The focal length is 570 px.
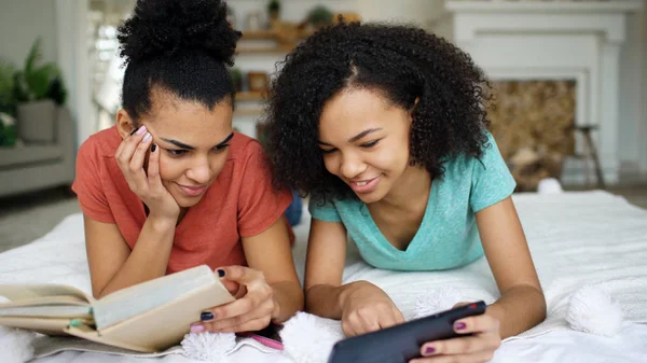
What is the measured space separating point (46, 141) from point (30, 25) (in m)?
1.74

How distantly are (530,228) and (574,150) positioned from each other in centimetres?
386

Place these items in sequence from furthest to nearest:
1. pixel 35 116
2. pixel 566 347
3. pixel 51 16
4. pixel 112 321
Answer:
1. pixel 51 16
2. pixel 35 116
3. pixel 566 347
4. pixel 112 321

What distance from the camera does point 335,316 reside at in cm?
109

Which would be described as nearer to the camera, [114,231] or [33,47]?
[114,231]

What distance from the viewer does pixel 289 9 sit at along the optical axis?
6.23 metres

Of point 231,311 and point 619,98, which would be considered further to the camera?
point 619,98

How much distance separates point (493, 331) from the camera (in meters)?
0.83

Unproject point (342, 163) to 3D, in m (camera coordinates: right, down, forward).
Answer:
(0.04, -0.04, 1.10)

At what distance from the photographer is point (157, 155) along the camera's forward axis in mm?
1036

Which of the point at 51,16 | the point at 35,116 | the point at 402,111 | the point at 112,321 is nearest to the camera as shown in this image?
the point at 112,321

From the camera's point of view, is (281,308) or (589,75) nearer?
(281,308)

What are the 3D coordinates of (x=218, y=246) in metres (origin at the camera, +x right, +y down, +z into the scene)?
(-0.23, 0.14, 1.23)

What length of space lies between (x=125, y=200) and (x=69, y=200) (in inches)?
159

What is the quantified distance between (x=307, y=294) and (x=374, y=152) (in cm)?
36

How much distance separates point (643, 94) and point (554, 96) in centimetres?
126

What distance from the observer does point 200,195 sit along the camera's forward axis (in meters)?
1.10

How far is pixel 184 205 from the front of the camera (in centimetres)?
111

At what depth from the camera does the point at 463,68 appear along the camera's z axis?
1265 millimetres

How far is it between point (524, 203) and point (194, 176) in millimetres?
1653

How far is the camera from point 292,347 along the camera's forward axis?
35.9 inches

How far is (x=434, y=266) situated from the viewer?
56.5 inches

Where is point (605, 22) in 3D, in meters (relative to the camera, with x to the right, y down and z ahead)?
(2.53, -1.43, 5.13)
